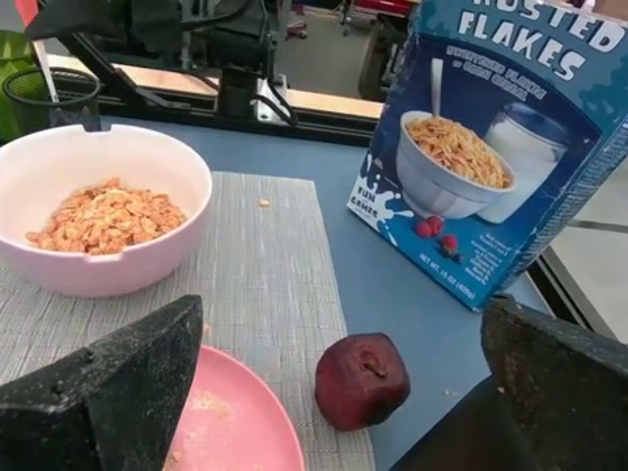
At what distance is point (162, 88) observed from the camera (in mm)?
651

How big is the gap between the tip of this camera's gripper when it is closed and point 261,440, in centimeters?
21.9

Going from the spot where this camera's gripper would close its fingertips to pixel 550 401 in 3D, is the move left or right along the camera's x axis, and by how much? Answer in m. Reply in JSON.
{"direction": "right", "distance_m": 0.039}

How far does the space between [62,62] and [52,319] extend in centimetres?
48.2

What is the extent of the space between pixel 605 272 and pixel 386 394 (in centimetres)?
210.5

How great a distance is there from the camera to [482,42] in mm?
357

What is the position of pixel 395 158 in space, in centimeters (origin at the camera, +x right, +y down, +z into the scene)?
(8.5, -8.0, 44.9)

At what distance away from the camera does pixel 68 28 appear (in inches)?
14.98

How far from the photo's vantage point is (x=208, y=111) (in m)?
0.61

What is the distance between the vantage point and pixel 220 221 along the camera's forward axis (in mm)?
463

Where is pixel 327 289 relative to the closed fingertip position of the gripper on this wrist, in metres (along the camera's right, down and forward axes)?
(0.007, 0.034, 0.311)

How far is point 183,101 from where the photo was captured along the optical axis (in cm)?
64.3

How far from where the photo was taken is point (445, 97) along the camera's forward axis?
393 mm

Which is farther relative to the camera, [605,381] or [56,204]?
[56,204]

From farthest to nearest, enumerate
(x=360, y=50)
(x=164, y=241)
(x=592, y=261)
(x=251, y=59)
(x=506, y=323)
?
(x=360, y=50), (x=592, y=261), (x=251, y=59), (x=164, y=241), (x=506, y=323)

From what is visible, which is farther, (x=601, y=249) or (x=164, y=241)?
(x=601, y=249)

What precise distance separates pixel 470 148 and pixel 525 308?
0.32 meters

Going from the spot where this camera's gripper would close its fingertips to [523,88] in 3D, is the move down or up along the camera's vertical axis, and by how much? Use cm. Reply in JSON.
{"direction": "up", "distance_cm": 13.7}

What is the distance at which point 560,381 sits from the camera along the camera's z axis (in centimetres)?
7.9

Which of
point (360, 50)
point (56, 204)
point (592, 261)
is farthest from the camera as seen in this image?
point (360, 50)

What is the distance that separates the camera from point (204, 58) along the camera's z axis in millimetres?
552

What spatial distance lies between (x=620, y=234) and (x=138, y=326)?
269.5cm

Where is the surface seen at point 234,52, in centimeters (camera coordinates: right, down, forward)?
(-10.4, -23.8, 54.7)

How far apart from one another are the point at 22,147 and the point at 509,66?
411 millimetres

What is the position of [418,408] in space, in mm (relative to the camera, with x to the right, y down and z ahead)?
(84, 141, 344)

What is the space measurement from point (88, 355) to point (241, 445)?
0.25 meters

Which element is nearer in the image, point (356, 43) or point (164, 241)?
point (164, 241)
